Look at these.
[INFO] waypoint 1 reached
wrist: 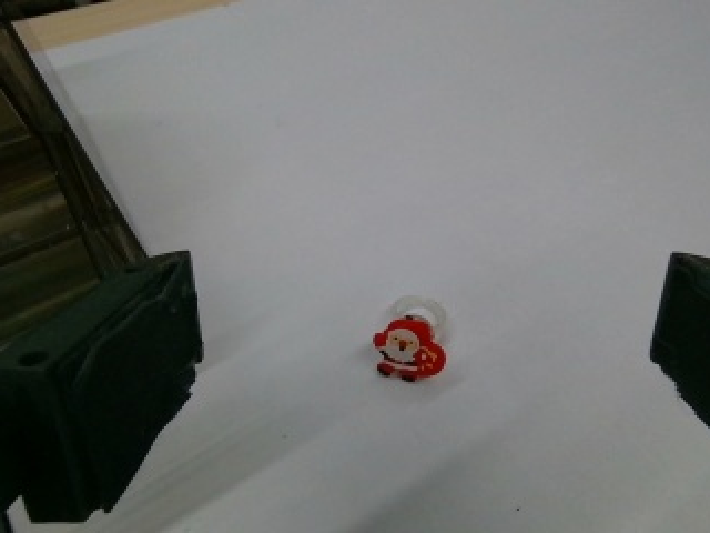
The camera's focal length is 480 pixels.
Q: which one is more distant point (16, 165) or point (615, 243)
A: Farther: point (615, 243)
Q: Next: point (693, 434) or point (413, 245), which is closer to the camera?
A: Point (693, 434) is in front.
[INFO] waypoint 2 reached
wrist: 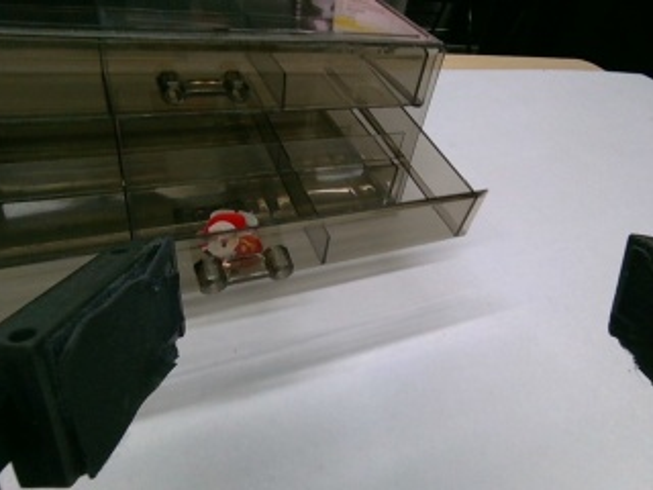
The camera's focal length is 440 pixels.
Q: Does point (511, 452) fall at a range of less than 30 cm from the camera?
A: Yes
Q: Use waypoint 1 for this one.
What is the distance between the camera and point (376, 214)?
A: About 21.5 cm from the camera.
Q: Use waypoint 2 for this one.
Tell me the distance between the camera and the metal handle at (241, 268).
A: The metal handle at (241, 268) sits about 16.5 cm away.
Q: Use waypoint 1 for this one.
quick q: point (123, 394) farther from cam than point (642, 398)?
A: No
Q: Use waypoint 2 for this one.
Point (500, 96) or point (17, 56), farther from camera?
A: Point (500, 96) sits farther back.
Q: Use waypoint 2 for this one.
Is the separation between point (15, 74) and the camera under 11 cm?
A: No
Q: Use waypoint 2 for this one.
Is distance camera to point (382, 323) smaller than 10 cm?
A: No
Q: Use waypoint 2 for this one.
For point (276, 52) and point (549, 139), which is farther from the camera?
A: It would be point (549, 139).
